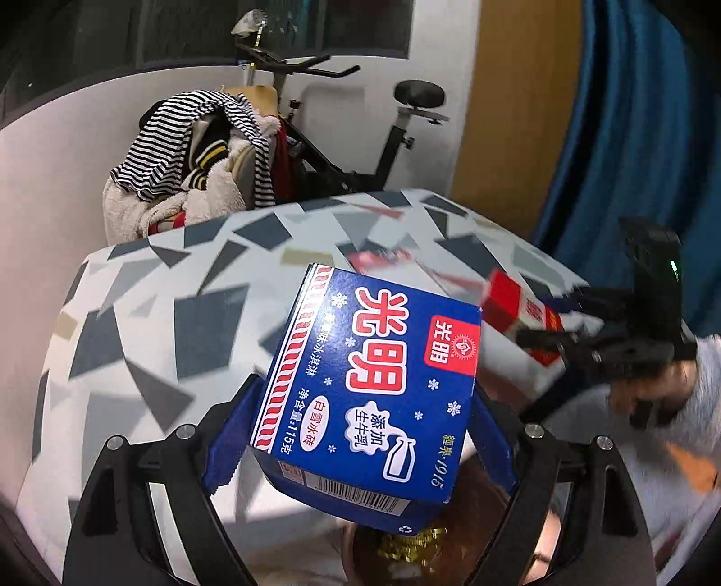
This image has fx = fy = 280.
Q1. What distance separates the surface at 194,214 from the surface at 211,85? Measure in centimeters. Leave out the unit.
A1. 90

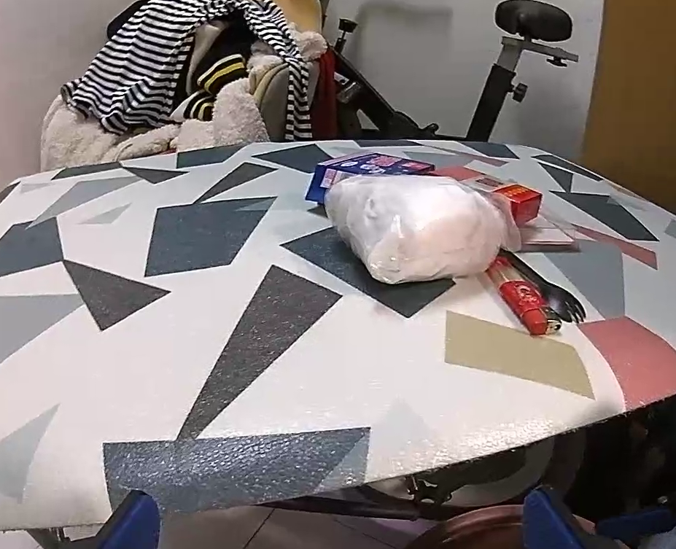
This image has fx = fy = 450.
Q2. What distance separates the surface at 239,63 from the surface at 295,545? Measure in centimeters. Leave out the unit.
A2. 89

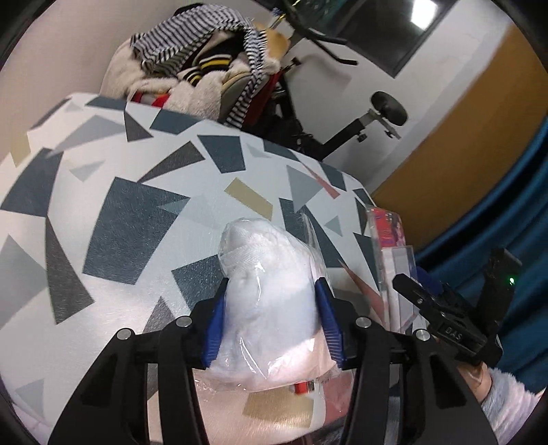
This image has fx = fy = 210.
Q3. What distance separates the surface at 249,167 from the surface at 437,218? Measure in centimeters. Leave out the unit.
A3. 67

